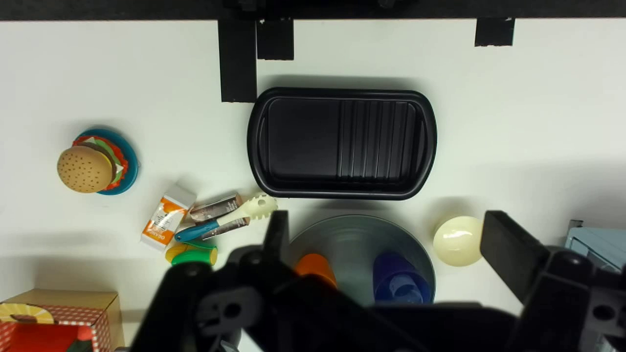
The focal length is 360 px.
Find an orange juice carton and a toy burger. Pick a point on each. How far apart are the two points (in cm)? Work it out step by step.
Orange juice carton: at (177, 201), depth ≈ 49.6 cm
Toy burger: at (96, 165), depth ≈ 46.4 cm
Difference across the image ≈ 10.4 cm
Depth difference = 49.6 - 46.4 = 3.2 cm
Straight-line distance = √(difference across the image² + depth difference²) = √(10.4² + 3.2²) = 10.9 cm
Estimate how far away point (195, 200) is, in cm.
53.0
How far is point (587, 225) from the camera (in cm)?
55.6
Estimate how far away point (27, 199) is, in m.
0.545
